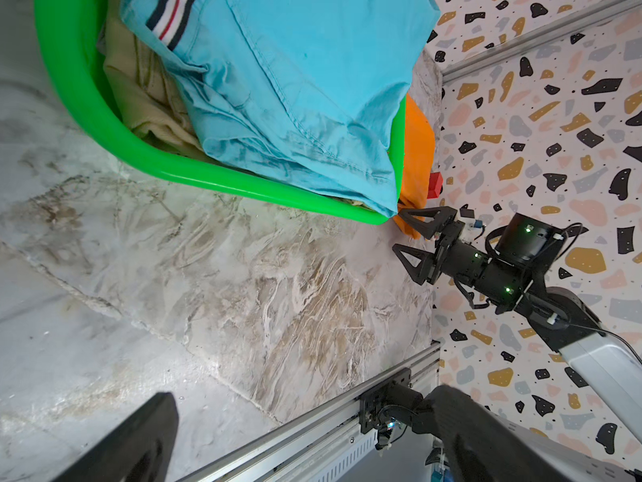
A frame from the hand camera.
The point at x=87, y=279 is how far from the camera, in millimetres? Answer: 208
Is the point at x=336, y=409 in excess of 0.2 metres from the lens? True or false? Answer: true
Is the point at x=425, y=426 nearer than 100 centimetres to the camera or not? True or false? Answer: true
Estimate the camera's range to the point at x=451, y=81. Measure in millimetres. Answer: 806
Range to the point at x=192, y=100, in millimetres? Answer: 188
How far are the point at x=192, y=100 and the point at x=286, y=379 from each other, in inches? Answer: 13.0
